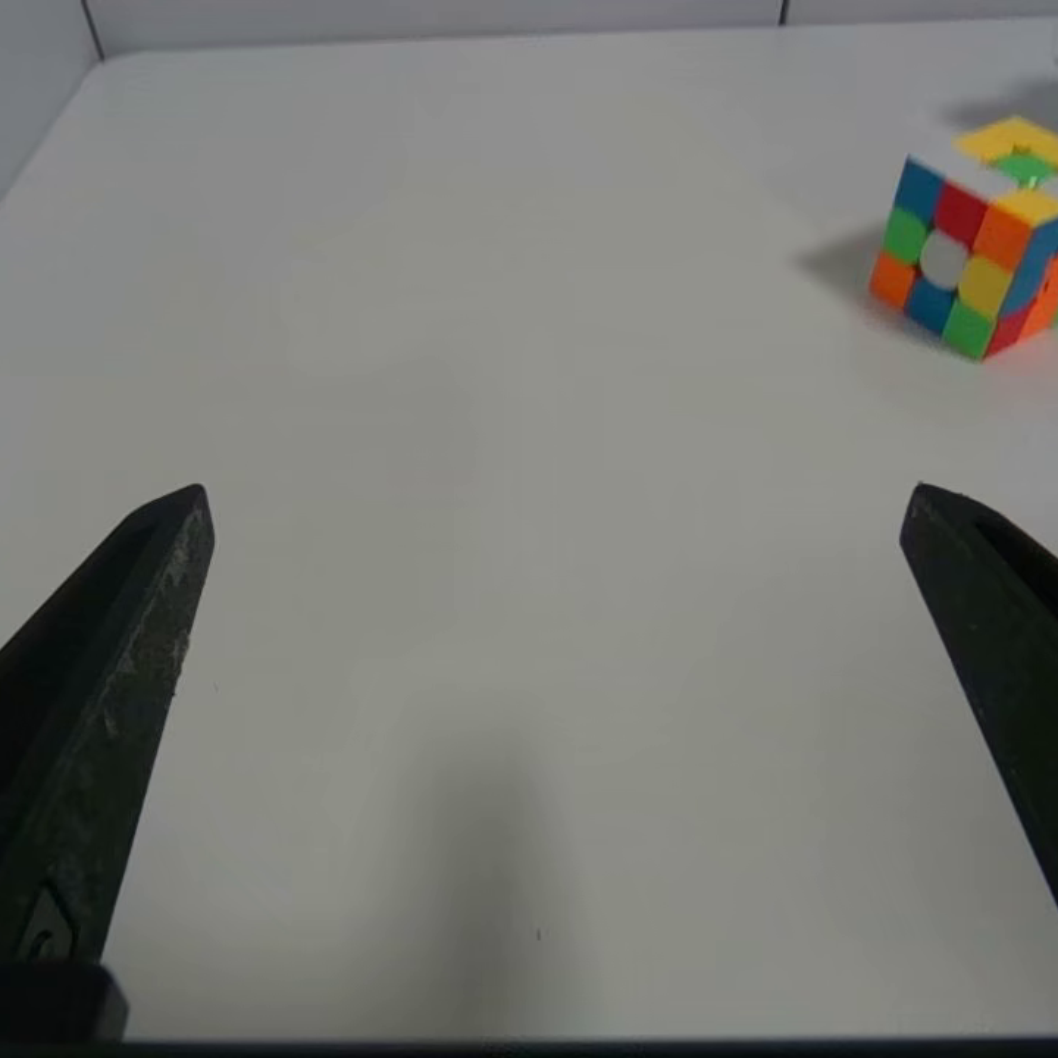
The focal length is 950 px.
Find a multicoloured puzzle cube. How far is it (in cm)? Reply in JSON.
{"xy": [1013, 207], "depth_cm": 29.9}
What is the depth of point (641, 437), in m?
0.316
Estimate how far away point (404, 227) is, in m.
0.410
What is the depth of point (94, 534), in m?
0.301
